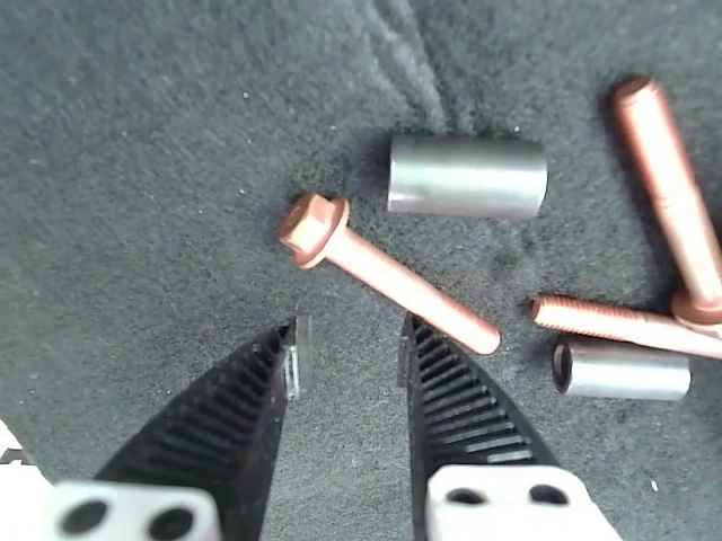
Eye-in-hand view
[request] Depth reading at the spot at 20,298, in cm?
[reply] 17.8 cm.
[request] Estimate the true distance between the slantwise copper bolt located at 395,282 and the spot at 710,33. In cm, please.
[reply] 9.1 cm.
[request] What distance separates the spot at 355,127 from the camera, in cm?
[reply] 12.7 cm.
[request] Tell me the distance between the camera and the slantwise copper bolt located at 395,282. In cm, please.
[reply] 14.3 cm.
